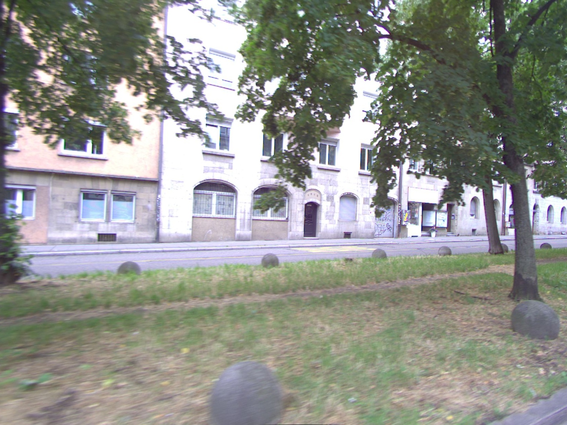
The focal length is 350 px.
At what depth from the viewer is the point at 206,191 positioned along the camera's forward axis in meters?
18.7

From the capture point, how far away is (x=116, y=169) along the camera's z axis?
16352 mm

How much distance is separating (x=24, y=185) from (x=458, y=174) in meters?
16.3

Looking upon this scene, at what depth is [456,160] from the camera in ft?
18.8

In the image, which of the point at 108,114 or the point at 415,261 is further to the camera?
the point at 415,261

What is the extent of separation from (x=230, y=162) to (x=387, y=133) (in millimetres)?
12124

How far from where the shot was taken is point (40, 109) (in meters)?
6.39

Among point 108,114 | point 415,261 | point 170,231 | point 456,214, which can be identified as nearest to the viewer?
point 108,114

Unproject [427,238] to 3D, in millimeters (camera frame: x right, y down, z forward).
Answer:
(9508, 1641, 22394)

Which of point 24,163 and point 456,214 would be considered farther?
point 456,214

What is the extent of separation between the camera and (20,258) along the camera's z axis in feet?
21.6

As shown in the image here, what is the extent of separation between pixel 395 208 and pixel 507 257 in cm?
1396

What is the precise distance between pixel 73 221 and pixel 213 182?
21.4ft

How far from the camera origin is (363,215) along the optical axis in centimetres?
2303

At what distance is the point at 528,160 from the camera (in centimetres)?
632

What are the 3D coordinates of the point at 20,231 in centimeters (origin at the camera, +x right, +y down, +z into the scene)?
(-469, 33, 653)

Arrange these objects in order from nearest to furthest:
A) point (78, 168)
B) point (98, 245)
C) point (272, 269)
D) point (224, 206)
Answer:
1. point (272, 269)
2. point (98, 245)
3. point (78, 168)
4. point (224, 206)

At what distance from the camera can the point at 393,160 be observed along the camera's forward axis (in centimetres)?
768

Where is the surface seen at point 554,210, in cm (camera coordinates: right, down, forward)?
(2935, -15, 3613)

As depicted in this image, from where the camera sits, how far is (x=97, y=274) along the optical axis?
303 inches

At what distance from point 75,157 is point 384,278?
14280 millimetres

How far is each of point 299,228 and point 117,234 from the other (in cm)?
961

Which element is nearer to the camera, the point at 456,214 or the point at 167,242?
the point at 167,242
